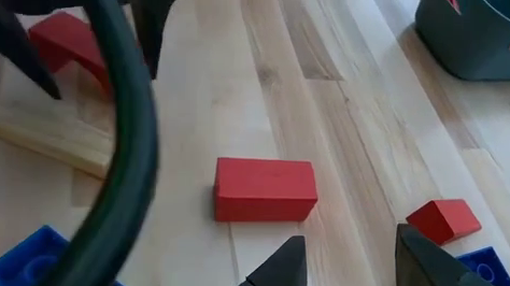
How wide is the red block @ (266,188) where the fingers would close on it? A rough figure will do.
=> 4 centimeters.
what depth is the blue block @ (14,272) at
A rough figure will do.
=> 16 centimeters.
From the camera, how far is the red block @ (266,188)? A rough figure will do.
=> 21 centimeters.
